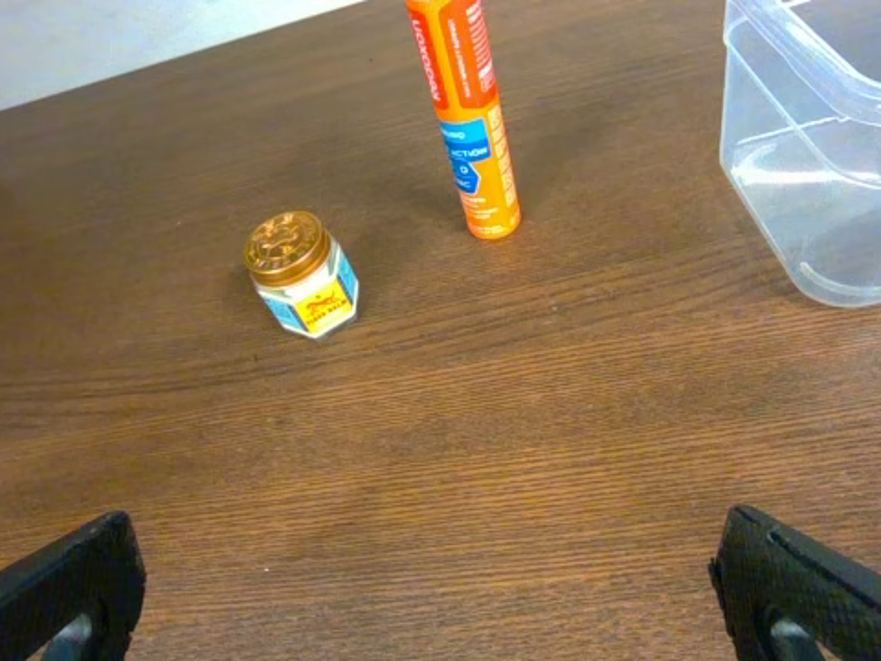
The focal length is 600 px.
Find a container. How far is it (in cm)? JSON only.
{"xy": [456, 37], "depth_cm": 22.5}
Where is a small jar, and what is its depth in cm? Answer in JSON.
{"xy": [296, 259], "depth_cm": 26.2}
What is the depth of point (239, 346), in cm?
30.6
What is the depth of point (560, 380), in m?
0.246
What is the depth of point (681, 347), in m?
0.240
